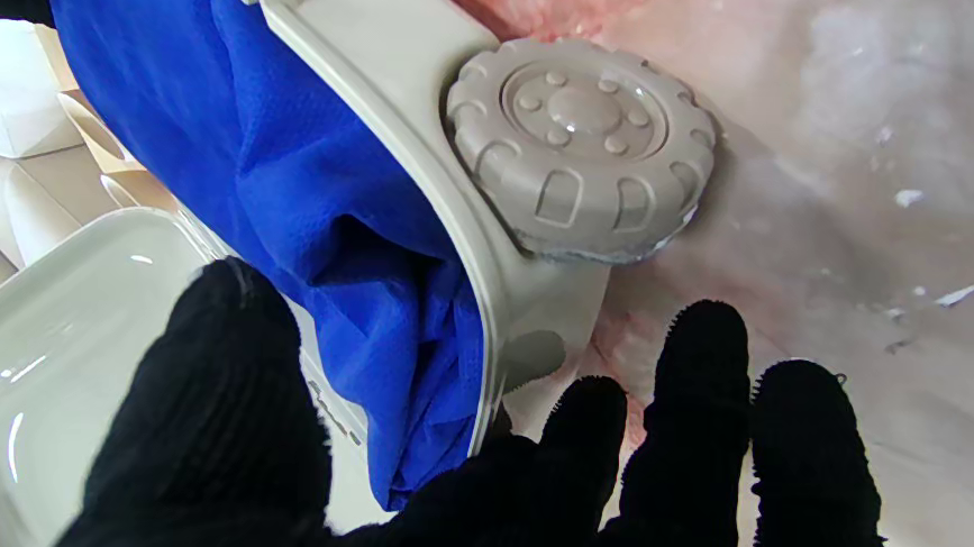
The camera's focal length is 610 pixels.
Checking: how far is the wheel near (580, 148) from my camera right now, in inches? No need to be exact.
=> 5 inches
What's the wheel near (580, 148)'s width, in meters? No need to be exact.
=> 0.05 meters
